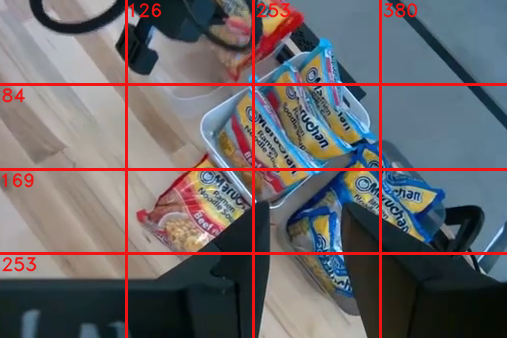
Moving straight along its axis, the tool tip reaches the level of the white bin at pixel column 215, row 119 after 0.291 m.
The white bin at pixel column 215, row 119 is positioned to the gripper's left.
